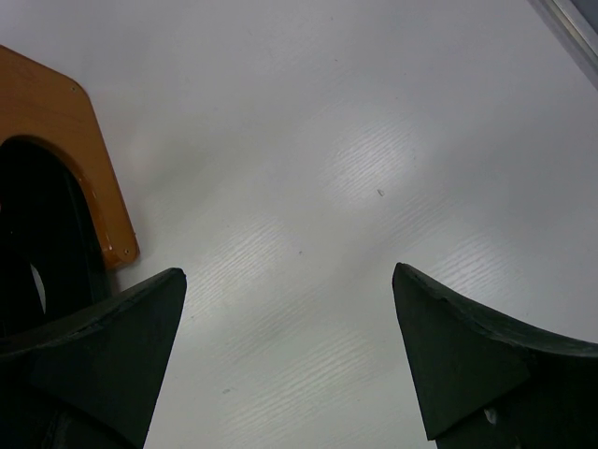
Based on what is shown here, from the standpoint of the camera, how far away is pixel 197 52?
1.171 ft

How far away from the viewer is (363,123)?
334 millimetres

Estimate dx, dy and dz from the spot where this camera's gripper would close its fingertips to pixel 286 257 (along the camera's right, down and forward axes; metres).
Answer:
(-0.008, 0.009, 0.199)

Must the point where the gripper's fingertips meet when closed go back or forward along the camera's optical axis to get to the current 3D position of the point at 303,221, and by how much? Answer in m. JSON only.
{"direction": "forward", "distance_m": 0.195}

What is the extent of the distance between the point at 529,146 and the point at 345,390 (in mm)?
271

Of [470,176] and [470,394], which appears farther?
[470,176]

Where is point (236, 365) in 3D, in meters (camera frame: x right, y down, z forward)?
(-0.062, 0.134, 0.358)

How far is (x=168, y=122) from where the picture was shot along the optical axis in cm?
36.3

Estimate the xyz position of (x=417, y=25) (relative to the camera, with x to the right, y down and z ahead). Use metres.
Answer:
(0.103, -0.178, 0.325)

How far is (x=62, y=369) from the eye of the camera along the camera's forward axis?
0.241 ft

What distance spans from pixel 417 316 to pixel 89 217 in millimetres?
313

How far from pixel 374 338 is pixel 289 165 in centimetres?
17.8

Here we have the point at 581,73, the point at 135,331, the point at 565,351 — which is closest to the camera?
the point at 565,351

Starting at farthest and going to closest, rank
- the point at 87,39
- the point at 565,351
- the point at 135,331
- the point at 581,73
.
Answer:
the point at 87,39 → the point at 581,73 → the point at 135,331 → the point at 565,351

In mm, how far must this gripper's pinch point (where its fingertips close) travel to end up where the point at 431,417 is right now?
70

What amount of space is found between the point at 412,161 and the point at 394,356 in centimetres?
17.7

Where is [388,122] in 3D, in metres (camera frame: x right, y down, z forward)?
(0.078, -0.094, 0.331)

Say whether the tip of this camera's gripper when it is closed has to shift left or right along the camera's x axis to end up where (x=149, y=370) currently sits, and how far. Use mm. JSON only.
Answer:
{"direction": "left", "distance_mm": 42}

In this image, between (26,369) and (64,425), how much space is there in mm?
19

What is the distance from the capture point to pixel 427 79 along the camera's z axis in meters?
0.32

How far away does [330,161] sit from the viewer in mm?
339

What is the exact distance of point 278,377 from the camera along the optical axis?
0.35 m

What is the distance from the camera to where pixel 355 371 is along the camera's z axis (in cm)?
34.1

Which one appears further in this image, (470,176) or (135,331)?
(470,176)

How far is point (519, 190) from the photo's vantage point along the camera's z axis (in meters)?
0.32

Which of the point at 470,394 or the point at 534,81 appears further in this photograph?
the point at 534,81

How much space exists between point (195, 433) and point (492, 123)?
0.40 meters
